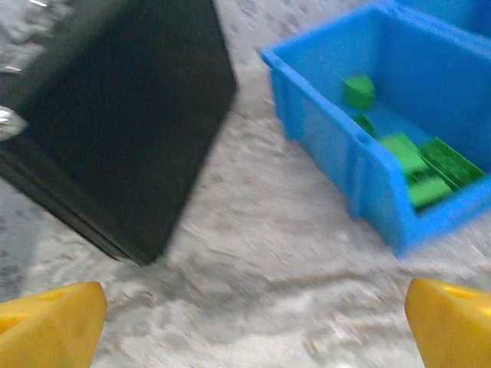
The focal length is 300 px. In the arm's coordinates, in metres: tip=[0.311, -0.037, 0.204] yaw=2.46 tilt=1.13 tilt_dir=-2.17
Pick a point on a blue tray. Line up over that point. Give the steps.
Blue tray: at (428, 69)
Where the gripper would land: below the picture
Offset right in the picture ≈ 0.166 m
Offset up in the picture ≈ 0.257 m
Picture right, in the arm's axes = (cos(yaw), sin(yaw)) = (cos(2.46), sin(2.46)) = (-0.777, 0.630)
Picture up, in the arm's axes = (-sin(yaw), cos(yaw)) = (-0.630, -0.777)
Move = offset right × picture right + offset up × picture up = 0.166 × (-0.777, 0.630) + 0.257 × (-0.630, -0.777) = (-0.291, -0.095) m
Goal = tip + move = (0.311, -0.037) + (-0.291, -0.095) = (0.020, -0.132) m
Distance to move = √((-0.291)² + (-0.095)²) = 0.306 m
Lined up to begin with (within 0.02 m)? 0.306 ≥ 0.02, so no
